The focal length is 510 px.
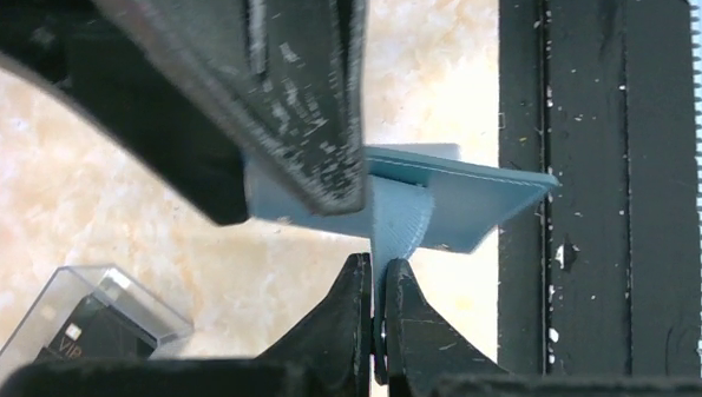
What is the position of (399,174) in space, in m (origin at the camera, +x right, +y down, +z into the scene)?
(0.015, -0.007, 0.154)

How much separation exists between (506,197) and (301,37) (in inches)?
3.32

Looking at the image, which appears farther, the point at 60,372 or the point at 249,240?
the point at 249,240

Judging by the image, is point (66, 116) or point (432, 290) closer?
point (432, 290)

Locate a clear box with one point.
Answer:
(136,298)

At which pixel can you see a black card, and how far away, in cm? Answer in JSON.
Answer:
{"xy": [86, 338], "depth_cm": 41.4}

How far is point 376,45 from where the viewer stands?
0.427 meters

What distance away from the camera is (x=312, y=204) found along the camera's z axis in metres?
0.112

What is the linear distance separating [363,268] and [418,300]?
0.093 ft

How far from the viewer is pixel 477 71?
416mm

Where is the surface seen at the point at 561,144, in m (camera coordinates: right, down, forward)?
(0.169, -0.044, 0.400)

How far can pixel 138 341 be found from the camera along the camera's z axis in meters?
0.411

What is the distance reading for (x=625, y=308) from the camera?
1.251 feet

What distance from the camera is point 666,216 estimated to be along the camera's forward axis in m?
0.381

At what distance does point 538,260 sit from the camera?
15.65 inches

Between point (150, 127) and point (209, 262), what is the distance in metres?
0.277

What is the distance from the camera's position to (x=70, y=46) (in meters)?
0.153

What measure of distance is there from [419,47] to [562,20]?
11.9cm

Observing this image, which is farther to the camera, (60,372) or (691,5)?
(691,5)
